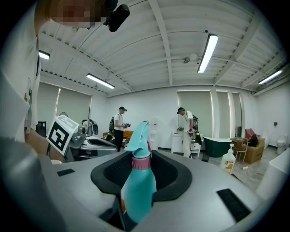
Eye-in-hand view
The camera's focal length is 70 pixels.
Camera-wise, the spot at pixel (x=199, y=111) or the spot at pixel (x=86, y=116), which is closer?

Closer: the spot at pixel (x=199, y=111)

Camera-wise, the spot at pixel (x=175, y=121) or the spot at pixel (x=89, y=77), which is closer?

Closer: the spot at pixel (x=89, y=77)

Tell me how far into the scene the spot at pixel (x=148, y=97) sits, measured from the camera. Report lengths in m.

Depth: 2.99 m.

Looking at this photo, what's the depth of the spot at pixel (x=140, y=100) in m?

Approximately 3.11 m.

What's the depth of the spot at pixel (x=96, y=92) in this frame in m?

Roughly 3.20 m.

